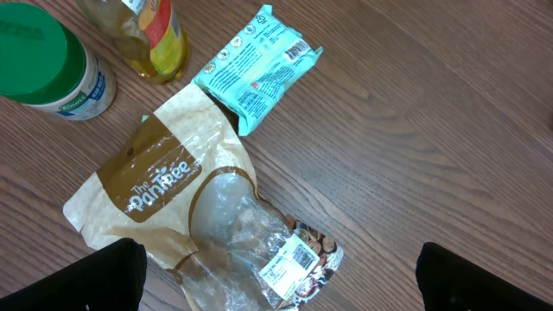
### Any idea how wide the white barcode label @ (x=292, y=263) is in cm? No need to be exact.
5

### Can you estimate how far the teal packet @ (x=248, y=76) is from the green-lidded jar @ (x=56, y=78) in cm? No need to be exact.
15

### From the camera's point of view, is the green-lidded jar or the teal packet farther away?
teal packet

### Could you estimate how far the white barcode label @ (x=292, y=263) is from the camera in cm? No need to be exact.
25

